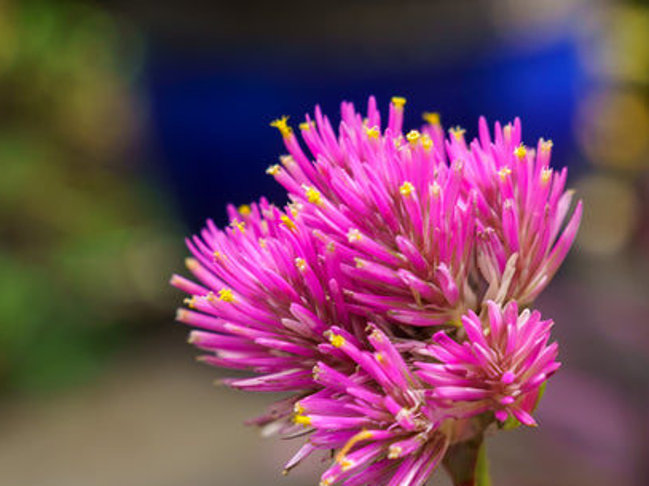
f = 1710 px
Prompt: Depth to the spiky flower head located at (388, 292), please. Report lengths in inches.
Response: The depth is 7.1 inches.

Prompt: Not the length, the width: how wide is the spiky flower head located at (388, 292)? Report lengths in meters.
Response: I'd estimate 0.039 meters.

